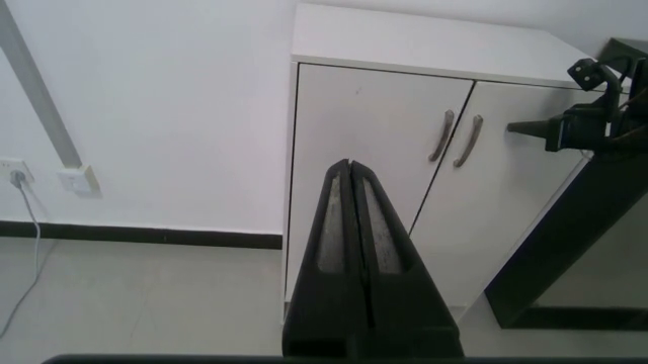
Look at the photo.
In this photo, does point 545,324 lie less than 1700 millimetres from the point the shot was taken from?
yes
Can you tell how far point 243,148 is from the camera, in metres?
0.863 metres
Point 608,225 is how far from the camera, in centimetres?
68.6 centimetres
